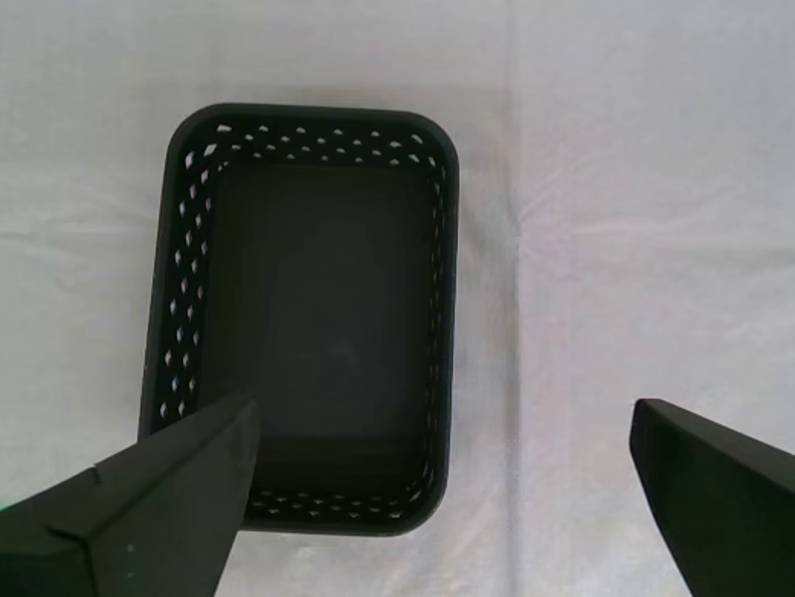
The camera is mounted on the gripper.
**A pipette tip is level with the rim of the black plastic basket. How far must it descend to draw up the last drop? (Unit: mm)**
54 mm

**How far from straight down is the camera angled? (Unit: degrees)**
8 deg

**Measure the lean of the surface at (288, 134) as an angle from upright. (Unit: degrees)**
4 deg

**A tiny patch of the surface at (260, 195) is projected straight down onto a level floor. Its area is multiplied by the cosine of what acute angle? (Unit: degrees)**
1 deg

